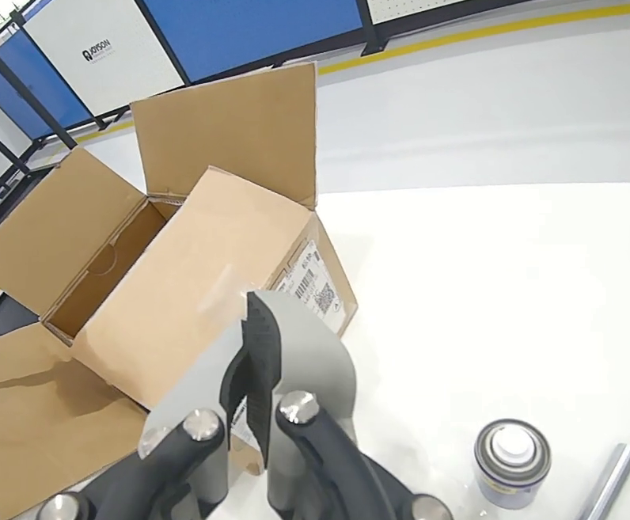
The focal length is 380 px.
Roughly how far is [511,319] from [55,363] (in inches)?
18.65

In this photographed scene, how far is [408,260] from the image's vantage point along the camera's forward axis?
50.1 centimetres

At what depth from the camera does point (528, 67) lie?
1.77 meters

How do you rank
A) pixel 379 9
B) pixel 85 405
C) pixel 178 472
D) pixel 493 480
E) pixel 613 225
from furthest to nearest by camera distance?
pixel 379 9 → pixel 613 225 → pixel 85 405 → pixel 493 480 → pixel 178 472

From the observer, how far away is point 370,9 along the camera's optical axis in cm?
226.3

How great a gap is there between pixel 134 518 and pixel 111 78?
12.660ft

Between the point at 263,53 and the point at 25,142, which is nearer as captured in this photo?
the point at 263,53

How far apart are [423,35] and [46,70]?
319.3cm

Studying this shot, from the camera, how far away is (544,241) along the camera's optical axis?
0.45 meters

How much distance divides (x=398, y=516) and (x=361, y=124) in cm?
201.9

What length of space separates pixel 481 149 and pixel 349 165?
1.736 ft

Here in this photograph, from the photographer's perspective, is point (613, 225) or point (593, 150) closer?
point (613, 225)

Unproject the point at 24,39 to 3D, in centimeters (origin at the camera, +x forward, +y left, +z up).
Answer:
(304.8, 247.5, 190.8)

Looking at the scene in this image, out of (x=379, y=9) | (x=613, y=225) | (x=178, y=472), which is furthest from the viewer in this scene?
(x=379, y=9)

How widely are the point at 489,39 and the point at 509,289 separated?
203.3 centimetres

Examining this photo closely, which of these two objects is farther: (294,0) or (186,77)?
(186,77)

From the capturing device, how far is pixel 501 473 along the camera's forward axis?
9.57 inches

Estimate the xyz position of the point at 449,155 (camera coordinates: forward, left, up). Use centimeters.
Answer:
(159.2, -51.0, 38.8)

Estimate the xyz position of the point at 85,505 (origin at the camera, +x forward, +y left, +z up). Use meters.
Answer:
(0.060, 0.041, -0.045)

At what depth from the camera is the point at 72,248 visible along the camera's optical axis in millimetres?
497

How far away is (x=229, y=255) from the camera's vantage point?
0.35m

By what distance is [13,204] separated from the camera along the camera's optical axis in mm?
1061

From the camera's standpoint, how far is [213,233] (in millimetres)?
365
